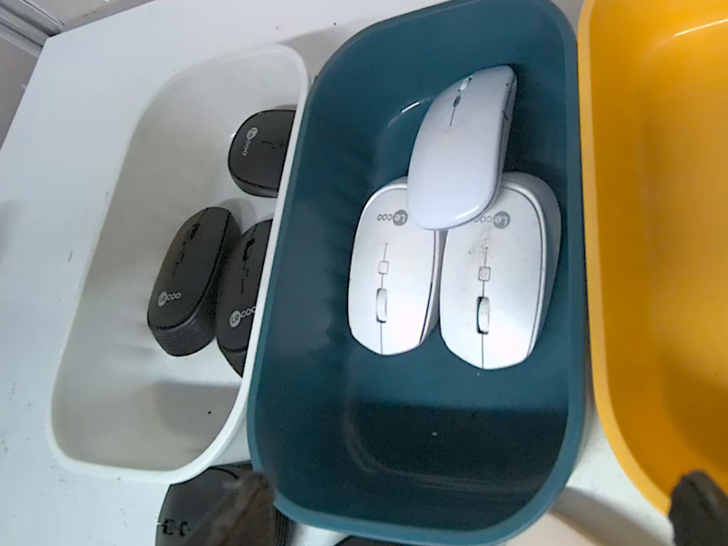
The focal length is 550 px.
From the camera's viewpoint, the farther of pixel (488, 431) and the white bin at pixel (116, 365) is the white bin at pixel (116, 365).
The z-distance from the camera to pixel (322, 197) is 336 mm.
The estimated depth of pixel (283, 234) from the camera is 315 mm.
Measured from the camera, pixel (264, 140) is 401 mm away.
